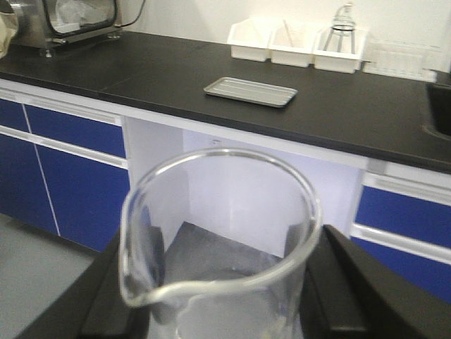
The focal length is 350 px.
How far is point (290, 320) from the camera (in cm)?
9.5
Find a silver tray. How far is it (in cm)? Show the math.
Location: (261, 93)
Opposite edges: (210, 84), (290, 99)
Apparent size = √((290 - 210)² + (99 - 84)²) = 81 px
Real size ≈ 24.4 cm
Distance = focal length × real size / apparent size = 350 × 24.4 / 81 = 105.4 cm
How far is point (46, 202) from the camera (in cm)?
136.5
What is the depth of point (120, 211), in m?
1.201
